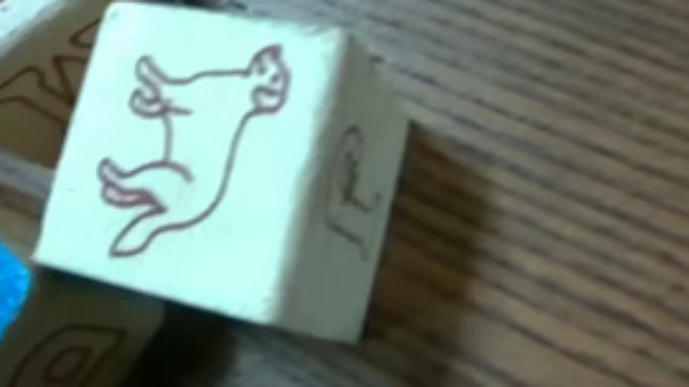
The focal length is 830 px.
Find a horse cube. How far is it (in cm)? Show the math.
Pixel: (219, 207)
Edge pixels: (196, 303), (263, 20)
Apparent span = √((263 − 196)² + (303 − 20)²) = 291 px
Actual span ≈ 2.9 cm
Distance = focal length × actual span ÷ apparent span = 830 × 2.9 ÷ 291 = 8.3 cm
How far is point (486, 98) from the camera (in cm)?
10.7
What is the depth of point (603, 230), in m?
0.099
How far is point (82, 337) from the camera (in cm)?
9.6
